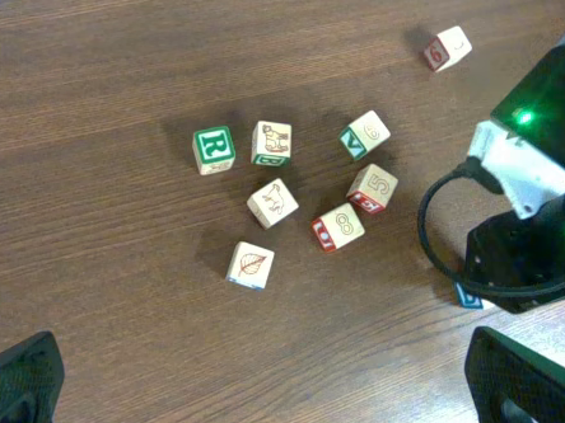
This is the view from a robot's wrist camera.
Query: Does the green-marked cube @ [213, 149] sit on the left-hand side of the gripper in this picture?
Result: yes
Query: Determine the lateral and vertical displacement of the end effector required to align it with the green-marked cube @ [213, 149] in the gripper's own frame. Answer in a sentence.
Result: The alignment correction needed for the green-marked cube @ [213, 149] in the gripper's own frame is 45 millimetres left and 37 millimetres down.
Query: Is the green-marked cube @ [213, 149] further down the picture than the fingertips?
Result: No.
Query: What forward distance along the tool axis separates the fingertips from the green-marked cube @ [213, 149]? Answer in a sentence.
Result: Only counting the approach direction, the green-marked cube @ [213, 149] is forward of the fingertip plane by 262 millimetres.
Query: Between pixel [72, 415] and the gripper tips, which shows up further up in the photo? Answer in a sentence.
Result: The gripper tips are further up in the photo.
